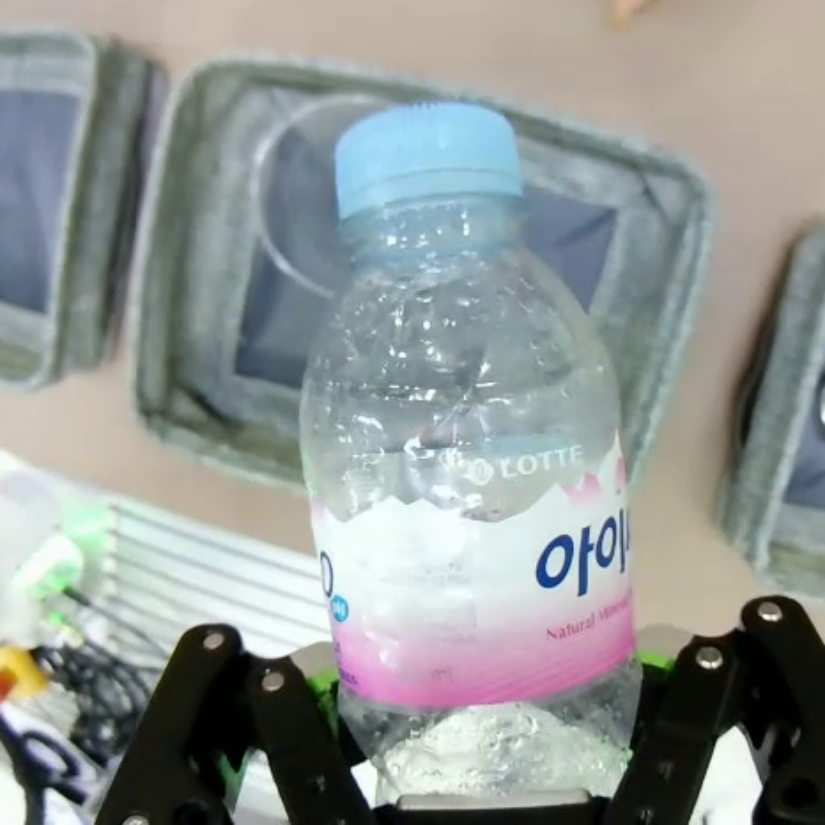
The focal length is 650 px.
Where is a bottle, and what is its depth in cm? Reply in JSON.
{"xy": [468, 473], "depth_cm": 9.8}
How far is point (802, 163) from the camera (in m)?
0.353
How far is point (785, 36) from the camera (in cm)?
33.0
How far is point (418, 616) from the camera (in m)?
0.099
